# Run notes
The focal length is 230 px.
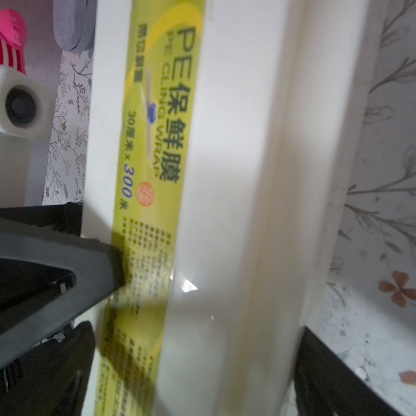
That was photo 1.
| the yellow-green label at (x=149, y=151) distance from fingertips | 7.1 cm. |
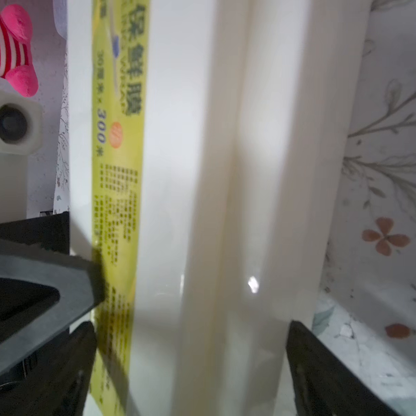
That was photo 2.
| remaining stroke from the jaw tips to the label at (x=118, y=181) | 1.3 cm. |
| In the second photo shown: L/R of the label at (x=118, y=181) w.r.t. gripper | Left. |
